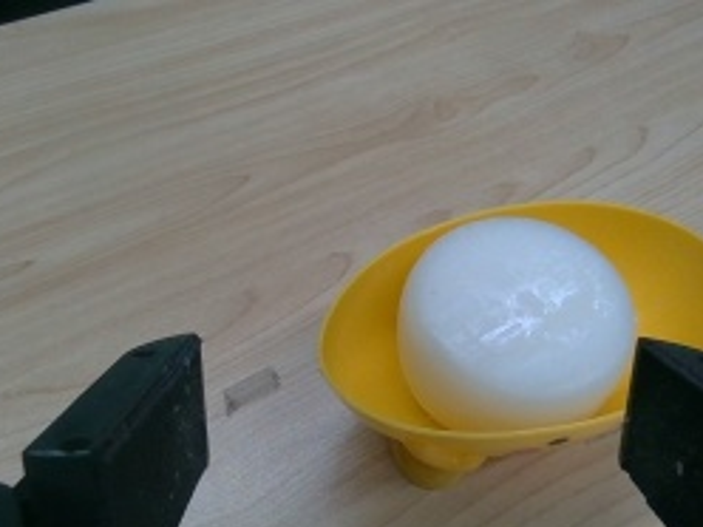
farther from camera: the white ball or the small yellow bowl?
=> The small yellow bowl
Would a ruler show the white ball as wider than 3cm?
=> Yes
